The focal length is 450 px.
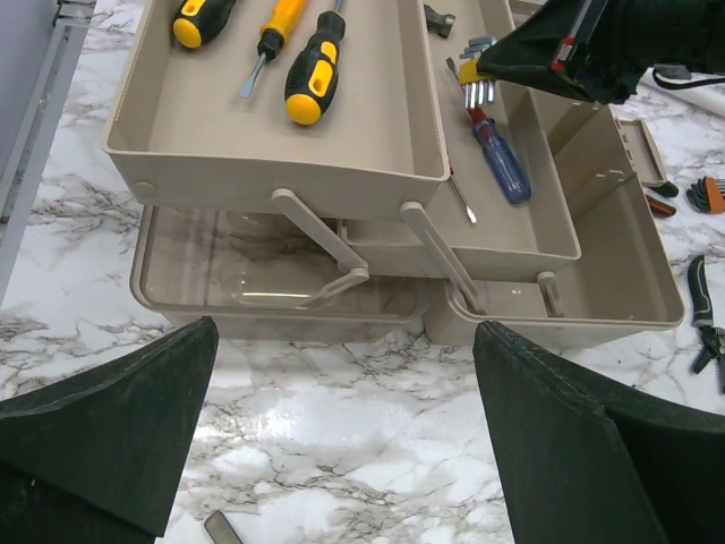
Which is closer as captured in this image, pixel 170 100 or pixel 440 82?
pixel 170 100

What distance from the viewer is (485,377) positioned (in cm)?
13.5

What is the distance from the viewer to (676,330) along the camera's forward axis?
50.1 centimetres

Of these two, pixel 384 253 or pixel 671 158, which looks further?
pixel 671 158

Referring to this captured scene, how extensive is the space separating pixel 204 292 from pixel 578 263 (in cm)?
40.2

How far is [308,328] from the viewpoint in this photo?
1.196 feet

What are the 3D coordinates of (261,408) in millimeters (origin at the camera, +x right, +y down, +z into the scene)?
(-90, 113, 383)

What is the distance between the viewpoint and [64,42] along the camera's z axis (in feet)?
1.802

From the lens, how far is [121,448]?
0.302 ft

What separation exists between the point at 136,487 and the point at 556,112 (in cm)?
56.8

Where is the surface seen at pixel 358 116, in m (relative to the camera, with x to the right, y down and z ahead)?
(-0.005, -0.105, 0.289)

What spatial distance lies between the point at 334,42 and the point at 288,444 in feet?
1.020

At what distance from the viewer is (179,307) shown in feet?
1.027

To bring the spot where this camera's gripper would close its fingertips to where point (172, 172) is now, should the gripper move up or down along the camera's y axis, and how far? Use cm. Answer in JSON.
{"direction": "up", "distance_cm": 7.0}

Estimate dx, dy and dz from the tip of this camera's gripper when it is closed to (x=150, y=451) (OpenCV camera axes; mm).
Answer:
(-45, 23, -45)

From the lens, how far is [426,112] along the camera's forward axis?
26.2cm

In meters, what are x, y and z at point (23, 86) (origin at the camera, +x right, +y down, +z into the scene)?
(-0.394, -0.219, 0.505)

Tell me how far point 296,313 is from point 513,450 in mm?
225

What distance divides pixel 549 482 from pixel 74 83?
0.610 meters

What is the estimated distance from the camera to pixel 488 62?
33.8cm

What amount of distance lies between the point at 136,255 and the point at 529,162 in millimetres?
315

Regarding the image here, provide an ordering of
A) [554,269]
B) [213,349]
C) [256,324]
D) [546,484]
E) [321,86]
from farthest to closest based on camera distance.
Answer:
[256,324] → [554,269] → [321,86] → [213,349] → [546,484]

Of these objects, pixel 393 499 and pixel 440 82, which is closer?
pixel 393 499

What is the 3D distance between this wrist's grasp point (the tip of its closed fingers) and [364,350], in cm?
27.9

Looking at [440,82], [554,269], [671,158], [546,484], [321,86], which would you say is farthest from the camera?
[671,158]

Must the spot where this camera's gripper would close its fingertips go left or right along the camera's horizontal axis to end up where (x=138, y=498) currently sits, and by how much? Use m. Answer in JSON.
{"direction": "left", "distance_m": 0.045}

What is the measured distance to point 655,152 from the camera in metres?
0.480
